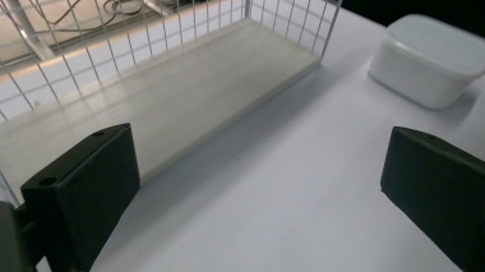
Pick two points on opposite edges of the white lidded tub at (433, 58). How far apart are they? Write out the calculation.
Physical size ≈ 12.0 cm
Edge pixels: (414, 101), (450, 24)
Size in the image = √((450 − 414)² + (101 − 24)²) = 85 px
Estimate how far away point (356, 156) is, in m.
0.31
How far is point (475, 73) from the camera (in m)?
0.32
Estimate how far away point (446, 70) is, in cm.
32.2
